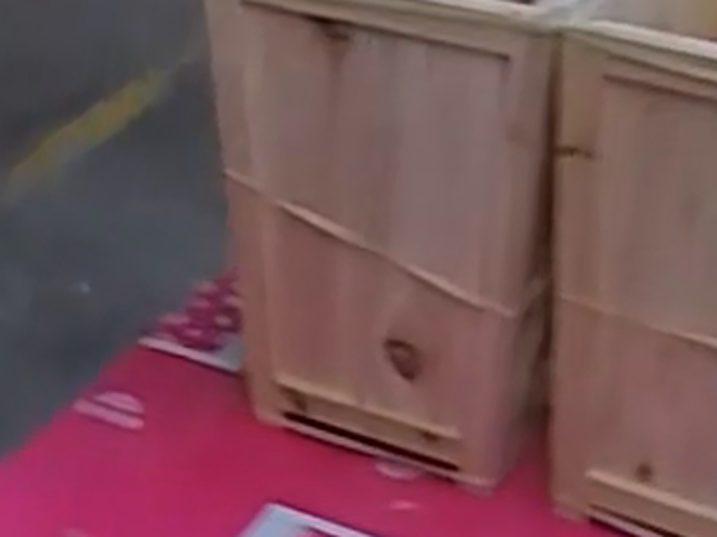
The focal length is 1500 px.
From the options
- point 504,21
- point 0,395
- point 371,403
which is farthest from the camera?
point 0,395

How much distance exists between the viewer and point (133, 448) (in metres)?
1.16

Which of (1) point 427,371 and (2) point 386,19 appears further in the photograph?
(1) point 427,371

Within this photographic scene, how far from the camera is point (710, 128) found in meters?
0.86

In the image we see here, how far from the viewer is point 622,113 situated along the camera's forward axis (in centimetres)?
88.5

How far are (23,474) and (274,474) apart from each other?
184 mm

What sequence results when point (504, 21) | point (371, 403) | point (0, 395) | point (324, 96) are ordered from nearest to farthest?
1. point (504, 21)
2. point (324, 96)
3. point (371, 403)
4. point (0, 395)

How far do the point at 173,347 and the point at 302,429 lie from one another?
0.18m

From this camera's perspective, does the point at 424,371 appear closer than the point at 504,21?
No

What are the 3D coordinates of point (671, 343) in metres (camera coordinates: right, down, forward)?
(0.203, 0.049, 0.966)

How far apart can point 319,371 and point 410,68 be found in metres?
0.28

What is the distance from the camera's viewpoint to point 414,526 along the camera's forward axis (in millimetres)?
1067

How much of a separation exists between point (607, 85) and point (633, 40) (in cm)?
3.4

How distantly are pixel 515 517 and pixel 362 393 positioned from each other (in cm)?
14.8

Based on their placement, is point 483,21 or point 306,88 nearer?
point 483,21

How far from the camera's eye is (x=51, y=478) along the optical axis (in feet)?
3.64

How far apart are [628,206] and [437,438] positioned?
26.1 centimetres

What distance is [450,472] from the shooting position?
3.603ft

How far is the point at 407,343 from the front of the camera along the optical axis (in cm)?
106.9

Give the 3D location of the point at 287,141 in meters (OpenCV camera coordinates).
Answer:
(-0.048, -0.086, 1.013)

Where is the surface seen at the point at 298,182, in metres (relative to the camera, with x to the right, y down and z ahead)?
(-0.041, -0.059, 1.018)

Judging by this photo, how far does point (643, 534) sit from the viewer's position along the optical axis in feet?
3.46

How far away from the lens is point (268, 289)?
3.622ft
